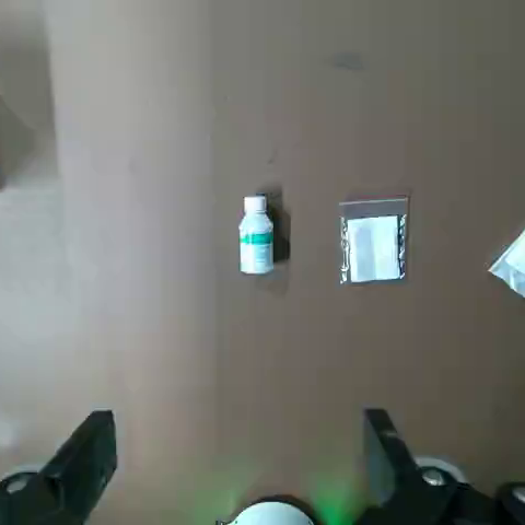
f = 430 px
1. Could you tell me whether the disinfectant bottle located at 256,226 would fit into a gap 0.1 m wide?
Yes.
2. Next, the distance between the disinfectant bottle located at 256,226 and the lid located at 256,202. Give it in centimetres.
About 3.2 cm apart.
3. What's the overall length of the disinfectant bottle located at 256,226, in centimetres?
10.2 cm.
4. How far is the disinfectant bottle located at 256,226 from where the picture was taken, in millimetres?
I'd say 549 mm.
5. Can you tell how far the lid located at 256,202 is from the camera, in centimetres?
Approximately 55.3 cm.
